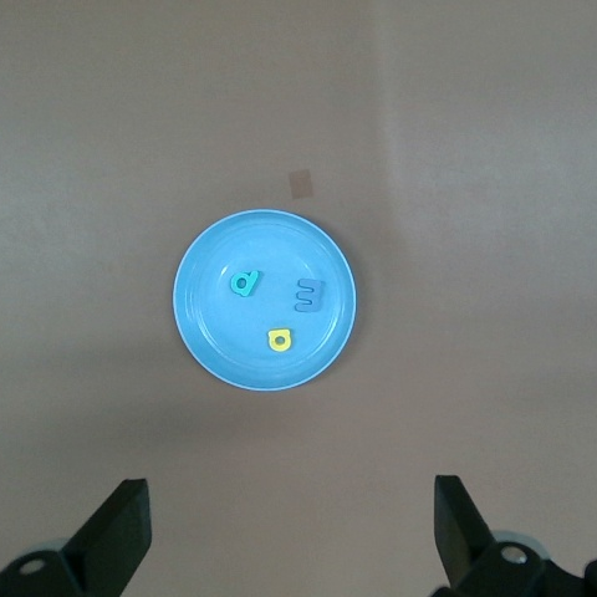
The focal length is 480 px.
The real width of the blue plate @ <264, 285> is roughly 196 millimetres.
